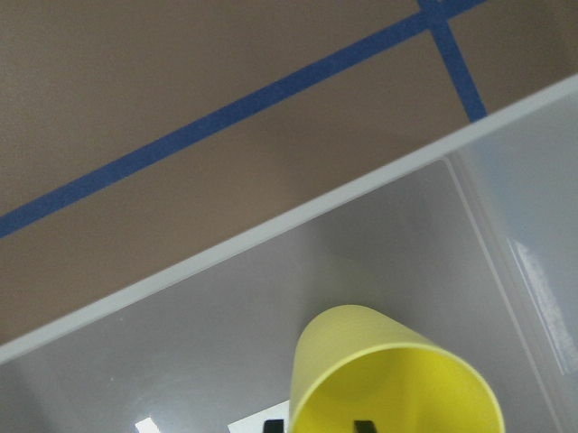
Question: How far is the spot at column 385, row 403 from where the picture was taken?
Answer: 20.7 cm

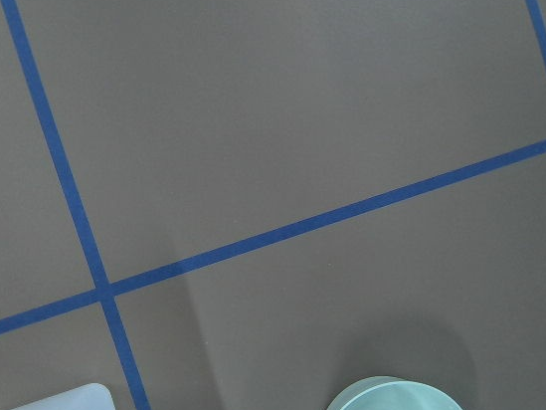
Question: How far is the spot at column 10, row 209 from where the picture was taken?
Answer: 33.4 cm

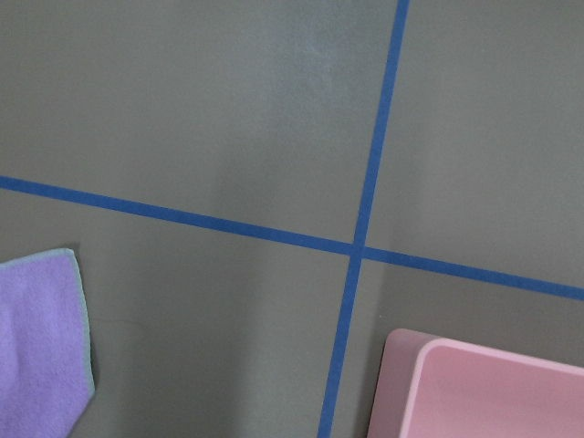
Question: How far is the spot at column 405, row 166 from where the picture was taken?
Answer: 35.9 cm

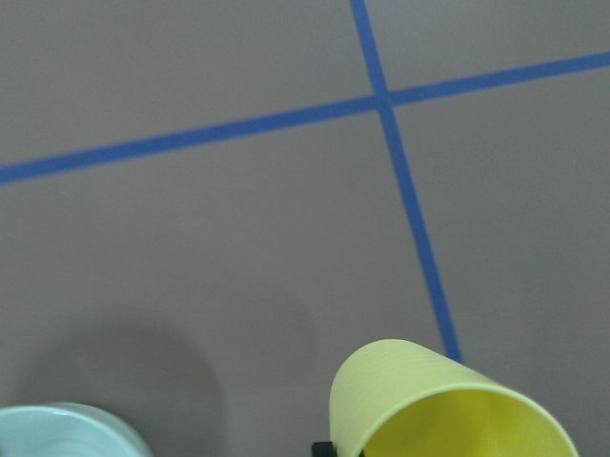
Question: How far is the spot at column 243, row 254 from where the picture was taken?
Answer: 26.4 cm

